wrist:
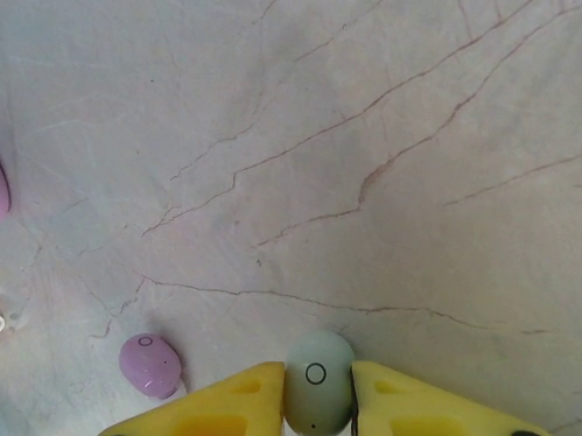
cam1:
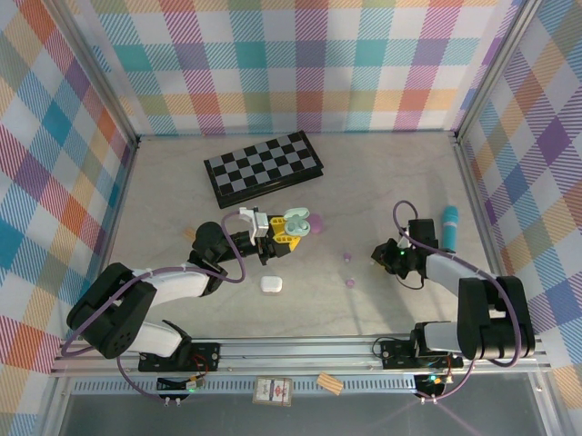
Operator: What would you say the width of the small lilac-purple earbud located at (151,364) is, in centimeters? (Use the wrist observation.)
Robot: 1.6 centimetres.
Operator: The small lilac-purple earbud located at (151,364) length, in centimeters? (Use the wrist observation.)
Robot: 2.2 centimetres.
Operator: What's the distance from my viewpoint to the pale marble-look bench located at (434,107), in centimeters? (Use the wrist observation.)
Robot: 7.3 centimetres.
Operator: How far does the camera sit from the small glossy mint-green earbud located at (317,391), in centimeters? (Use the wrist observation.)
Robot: 8.3 centimetres.
